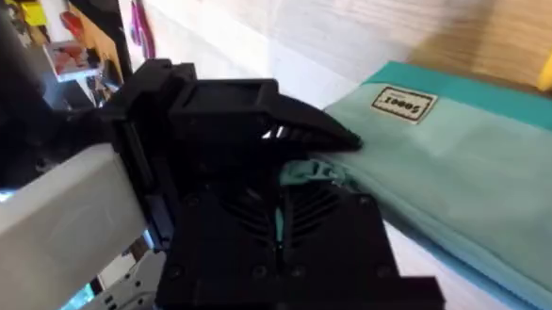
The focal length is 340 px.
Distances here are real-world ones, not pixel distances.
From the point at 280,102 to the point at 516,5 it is 136 millimeters.
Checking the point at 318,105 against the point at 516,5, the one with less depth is the point at 516,5.
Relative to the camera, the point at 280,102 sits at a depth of 181 millimeters.
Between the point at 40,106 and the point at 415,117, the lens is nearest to the point at 40,106.
